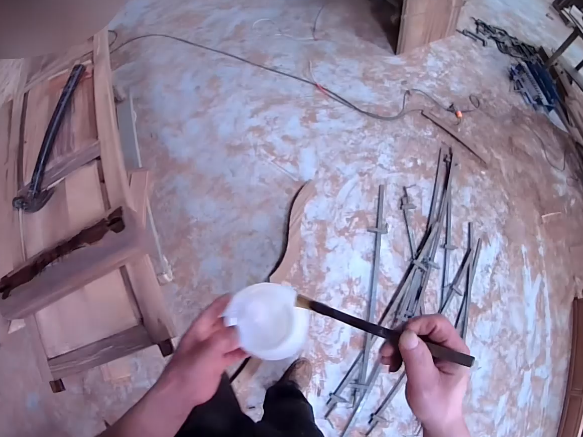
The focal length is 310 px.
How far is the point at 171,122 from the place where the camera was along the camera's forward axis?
4.943 feet

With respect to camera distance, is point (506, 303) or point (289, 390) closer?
point (289, 390)

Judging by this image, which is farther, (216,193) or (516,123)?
(516,123)

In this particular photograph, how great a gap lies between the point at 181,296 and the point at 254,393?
530mm

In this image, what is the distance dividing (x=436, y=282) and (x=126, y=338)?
51.10 inches

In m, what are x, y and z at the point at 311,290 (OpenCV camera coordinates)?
(0.086, 0.312, 1.316)

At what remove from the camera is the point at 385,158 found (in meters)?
1.50

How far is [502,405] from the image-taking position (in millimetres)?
1104

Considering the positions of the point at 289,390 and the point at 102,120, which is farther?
the point at 289,390

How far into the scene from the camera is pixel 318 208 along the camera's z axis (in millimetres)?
1412

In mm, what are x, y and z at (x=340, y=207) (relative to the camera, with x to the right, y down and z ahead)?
(229, -51, 1420)

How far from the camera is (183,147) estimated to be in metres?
1.47

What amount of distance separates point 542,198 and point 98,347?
2.21 m

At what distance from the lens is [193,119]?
1.50 meters

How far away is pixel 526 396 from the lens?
109.1cm

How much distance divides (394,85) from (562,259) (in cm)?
151.3

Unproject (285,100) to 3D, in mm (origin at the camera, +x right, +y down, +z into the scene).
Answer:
(-35, -620, 1543)

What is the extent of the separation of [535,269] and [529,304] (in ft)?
0.65

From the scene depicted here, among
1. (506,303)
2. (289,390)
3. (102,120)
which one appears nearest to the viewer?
(102,120)

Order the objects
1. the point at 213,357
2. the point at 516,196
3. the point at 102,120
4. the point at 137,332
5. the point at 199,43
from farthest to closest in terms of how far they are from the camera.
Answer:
1. the point at 199,43
2. the point at 516,196
3. the point at 102,120
4. the point at 137,332
5. the point at 213,357

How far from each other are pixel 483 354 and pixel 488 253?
521 mm

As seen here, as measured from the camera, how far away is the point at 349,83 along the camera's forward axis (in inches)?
63.80

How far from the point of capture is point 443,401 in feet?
0.70
